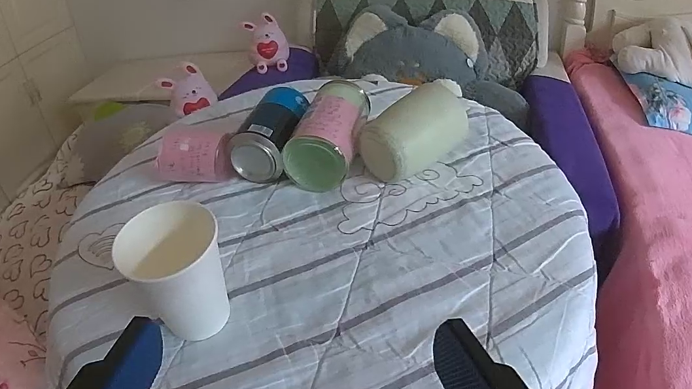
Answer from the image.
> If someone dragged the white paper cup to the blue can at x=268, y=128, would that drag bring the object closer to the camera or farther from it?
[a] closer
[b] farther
b
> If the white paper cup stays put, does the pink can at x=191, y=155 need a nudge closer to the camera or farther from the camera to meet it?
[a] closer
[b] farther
a
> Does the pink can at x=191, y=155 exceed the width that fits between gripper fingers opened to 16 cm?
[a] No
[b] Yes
a
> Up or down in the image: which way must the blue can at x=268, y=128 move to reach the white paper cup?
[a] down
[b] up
a
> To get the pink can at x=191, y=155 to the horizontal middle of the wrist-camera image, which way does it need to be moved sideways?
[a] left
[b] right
b
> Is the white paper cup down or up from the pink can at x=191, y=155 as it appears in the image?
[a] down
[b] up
a
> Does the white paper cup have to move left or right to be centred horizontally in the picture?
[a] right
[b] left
a
